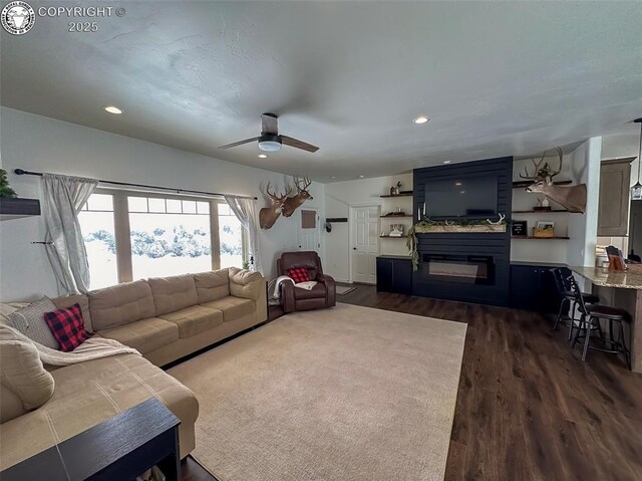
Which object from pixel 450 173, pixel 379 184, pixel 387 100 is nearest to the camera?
pixel 387 100

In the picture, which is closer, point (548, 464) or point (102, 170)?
point (548, 464)

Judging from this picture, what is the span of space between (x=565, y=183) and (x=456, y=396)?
4350mm

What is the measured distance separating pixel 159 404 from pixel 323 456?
1.19m

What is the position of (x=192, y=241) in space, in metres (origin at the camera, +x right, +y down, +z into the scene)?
(-2.09, 0.02, 4.11)

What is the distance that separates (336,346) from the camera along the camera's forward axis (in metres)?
3.29

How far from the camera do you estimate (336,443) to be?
1839mm

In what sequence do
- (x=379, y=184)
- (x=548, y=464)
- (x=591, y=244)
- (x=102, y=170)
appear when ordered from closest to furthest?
(x=548, y=464)
(x=102, y=170)
(x=591, y=244)
(x=379, y=184)

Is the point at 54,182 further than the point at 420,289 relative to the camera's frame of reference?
No

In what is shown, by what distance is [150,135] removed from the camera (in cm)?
317

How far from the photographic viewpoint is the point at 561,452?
174 cm

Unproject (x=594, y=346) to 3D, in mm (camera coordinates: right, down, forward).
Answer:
(3359, 1307, 3111)

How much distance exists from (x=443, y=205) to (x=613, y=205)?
232 centimetres

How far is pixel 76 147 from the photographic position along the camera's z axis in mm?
2867

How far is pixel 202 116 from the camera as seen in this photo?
2.64 m

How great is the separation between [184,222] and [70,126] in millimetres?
1665

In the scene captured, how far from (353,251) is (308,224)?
1459mm

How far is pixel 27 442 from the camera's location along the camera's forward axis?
1.30m

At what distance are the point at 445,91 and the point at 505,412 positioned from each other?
2.77m

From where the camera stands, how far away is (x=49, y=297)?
8.76ft

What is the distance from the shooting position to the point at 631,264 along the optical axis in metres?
3.41

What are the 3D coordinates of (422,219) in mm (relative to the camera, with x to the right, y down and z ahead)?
(2190, -453, 5445)

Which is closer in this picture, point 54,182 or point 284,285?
point 54,182
